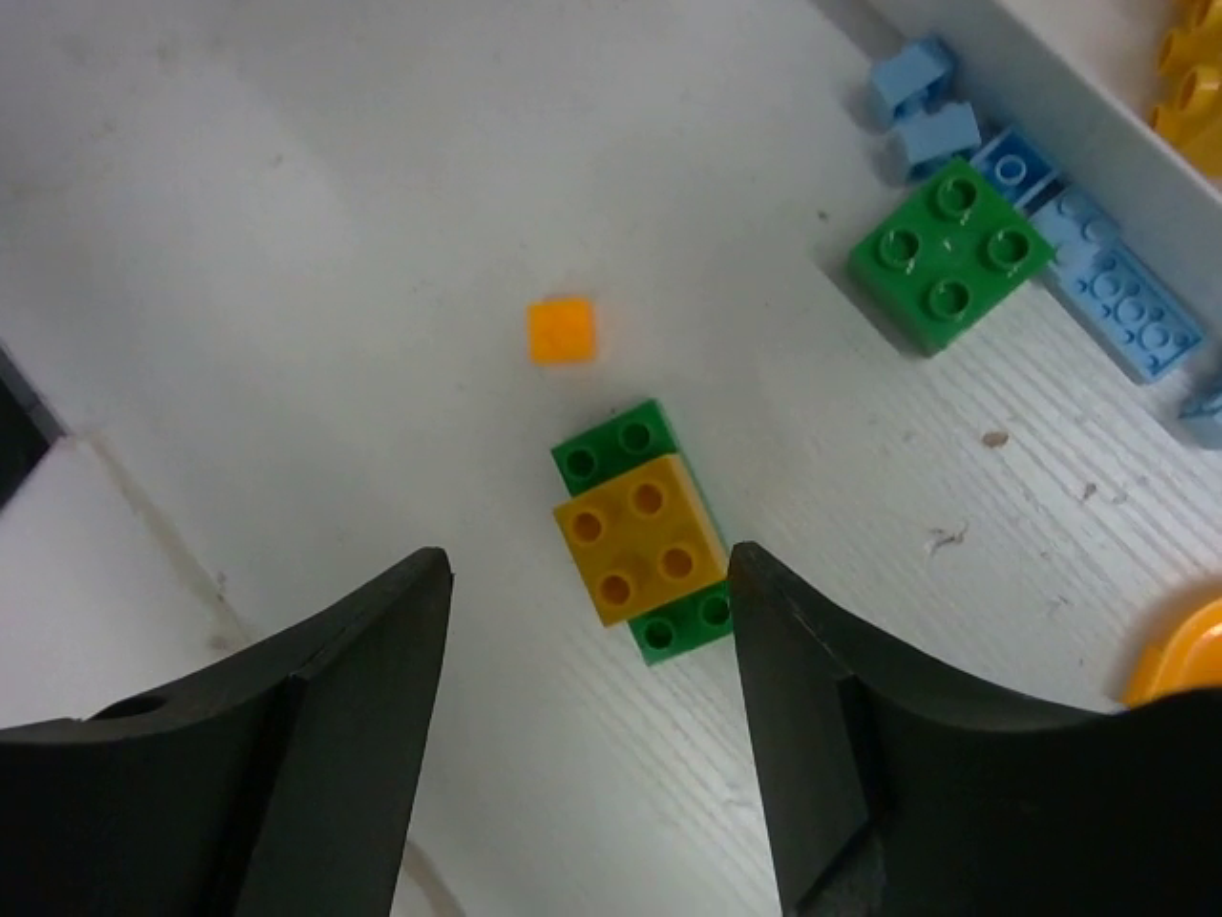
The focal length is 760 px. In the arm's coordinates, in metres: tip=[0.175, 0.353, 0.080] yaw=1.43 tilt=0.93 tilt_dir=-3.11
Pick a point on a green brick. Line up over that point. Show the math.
Green brick: pixel (634, 438)
Spot straight below the gripper: (619, 550)
Offset right in the image ≈ 0.000 m
Offset up in the image ≈ 0.027 m
Image right, in the arm's axes = (cos(yaw), sin(yaw)) = (cos(1.43), sin(1.43)) = (0.140, 0.990)
Image up, in the arm's axes = (-sin(yaw), cos(yaw)) = (-0.990, 0.140)
Move = offset right * image right + offset up * image up = 0.000 * (0.140, 0.990) + 0.027 * (-0.990, 0.140) = (-0.027, 0.004) m
New position = tip + move = (0.175, 0.353) + (-0.027, 0.004) = (0.148, 0.357) m
Length of the move = sqrt((-0.027)^2 + 0.004^2) = 0.027 m
Lined up already (within 0.02 m)? 0.027 >= 0.02, so no
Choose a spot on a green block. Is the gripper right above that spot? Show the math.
Green block: pixel (951, 253)
Spot straight below the gripper: (619, 550)
Offset right in the image ≈ 0.074 m
Offset up in the image ≈ 0.066 m
Image right, in the arm's axes = (cos(yaw), sin(yaw)) = (cos(1.43), sin(1.43)) = (0.140, 0.990)
Image up, in the arm's axes = (-sin(yaw), cos(yaw)) = (-0.990, 0.140)
Move = offset right * image right + offset up * image up = 0.074 * (0.140, 0.990) + 0.066 * (-0.990, 0.140) = (-0.055, 0.082) m
New position = tip + move = (0.175, 0.353) + (-0.055, 0.082) = (0.120, 0.435) m
Length of the move = sqrt((-0.055)^2 + 0.082^2) = 0.099 m
Lined up (within 0.02 m)? 0.099 >= 0.02, so no
